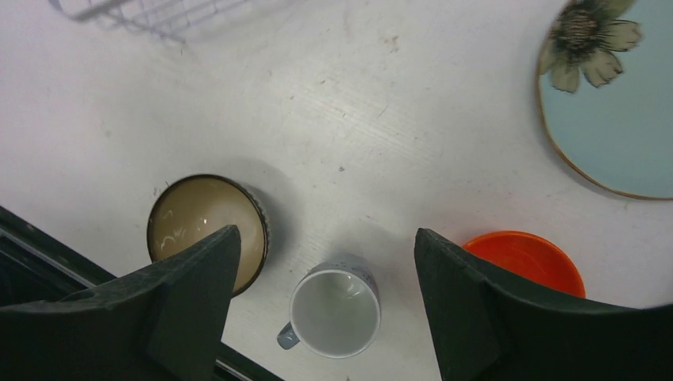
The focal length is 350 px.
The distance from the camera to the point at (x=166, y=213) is 310 millimetres.
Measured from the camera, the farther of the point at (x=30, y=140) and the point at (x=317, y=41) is the point at (x=30, y=140).
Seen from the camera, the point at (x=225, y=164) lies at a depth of 352 millimetres.
